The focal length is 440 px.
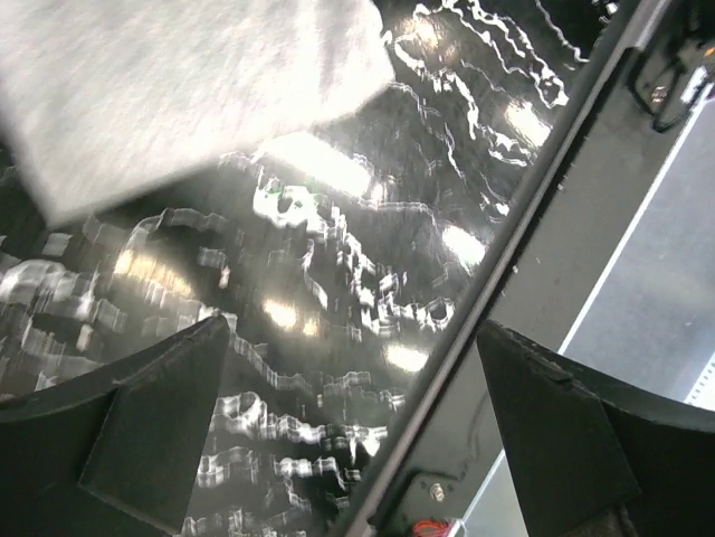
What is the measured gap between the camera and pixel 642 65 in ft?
1.27

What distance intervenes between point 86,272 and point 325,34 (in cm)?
19.8

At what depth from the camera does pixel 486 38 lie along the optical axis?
32.0 cm

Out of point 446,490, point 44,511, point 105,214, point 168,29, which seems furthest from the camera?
point 446,490

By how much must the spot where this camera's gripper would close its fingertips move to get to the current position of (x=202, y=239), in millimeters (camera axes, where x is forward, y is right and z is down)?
(128, -98, -40)

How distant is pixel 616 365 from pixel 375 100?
44.3 cm

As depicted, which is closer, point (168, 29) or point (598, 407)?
point (598, 407)

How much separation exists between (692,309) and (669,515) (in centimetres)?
63.5

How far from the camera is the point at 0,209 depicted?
0.746 ft

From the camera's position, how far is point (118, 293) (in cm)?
26.5

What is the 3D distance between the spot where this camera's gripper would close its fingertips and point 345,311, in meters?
0.19

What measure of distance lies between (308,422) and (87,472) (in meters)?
0.30

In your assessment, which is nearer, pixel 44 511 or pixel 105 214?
pixel 44 511

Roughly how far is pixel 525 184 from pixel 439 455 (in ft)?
0.91

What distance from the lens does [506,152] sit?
14.22 inches

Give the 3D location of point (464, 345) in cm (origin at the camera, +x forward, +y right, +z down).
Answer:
(41.0, 9.9, 6.8)

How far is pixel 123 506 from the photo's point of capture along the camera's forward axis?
8.3 centimetres

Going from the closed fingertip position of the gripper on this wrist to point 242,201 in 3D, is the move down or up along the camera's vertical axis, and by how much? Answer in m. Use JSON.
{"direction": "up", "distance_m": 0.065}

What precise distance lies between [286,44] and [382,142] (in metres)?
0.09

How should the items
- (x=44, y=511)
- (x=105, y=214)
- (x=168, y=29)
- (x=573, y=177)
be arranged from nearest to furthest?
(x=44, y=511), (x=168, y=29), (x=105, y=214), (x=573, y=177)

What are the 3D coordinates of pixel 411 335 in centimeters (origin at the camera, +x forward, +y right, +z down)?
(37.7, 4.5, 5.4)

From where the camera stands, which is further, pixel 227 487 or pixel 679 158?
pixel 679 158

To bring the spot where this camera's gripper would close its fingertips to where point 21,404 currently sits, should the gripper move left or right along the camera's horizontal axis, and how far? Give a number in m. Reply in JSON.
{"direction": "left", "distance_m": 0.055}

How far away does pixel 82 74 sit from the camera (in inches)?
8.58

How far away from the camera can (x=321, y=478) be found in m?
0.38

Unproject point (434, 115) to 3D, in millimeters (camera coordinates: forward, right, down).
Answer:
(321, 55, -116)

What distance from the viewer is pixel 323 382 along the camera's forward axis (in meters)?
0.35
